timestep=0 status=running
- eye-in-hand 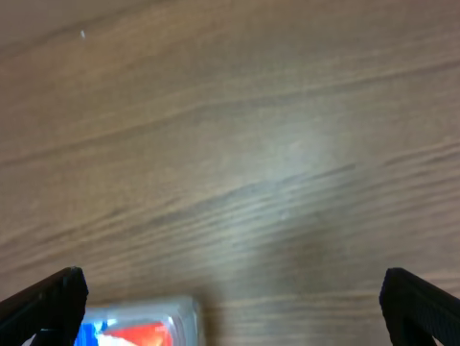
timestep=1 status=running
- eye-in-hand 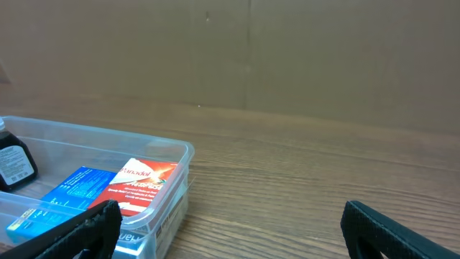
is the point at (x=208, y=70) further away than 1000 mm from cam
No.
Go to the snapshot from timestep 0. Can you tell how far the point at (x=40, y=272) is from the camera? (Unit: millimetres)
377 mm.
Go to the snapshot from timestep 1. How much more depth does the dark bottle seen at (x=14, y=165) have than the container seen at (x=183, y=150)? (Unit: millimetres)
48 mm.
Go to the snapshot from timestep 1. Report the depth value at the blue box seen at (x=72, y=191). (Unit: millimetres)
303 mm.
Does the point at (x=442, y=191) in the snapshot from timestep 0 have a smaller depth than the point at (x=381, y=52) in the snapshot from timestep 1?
Yes.
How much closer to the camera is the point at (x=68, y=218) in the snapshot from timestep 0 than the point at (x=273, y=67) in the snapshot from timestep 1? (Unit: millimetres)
189 mm.
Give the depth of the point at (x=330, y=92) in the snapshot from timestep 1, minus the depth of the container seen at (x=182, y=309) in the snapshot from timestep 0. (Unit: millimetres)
269 mm.
